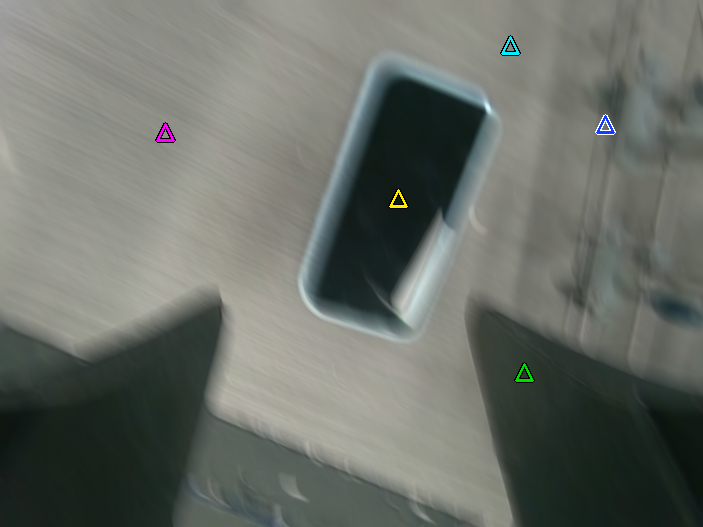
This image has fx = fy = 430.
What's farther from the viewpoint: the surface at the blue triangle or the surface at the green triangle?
surface at the blue triangle
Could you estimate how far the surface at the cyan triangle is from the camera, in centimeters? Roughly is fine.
25
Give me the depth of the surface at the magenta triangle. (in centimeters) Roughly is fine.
25
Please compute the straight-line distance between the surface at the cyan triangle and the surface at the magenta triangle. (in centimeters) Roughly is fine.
21
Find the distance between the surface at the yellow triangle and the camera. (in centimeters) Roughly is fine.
26
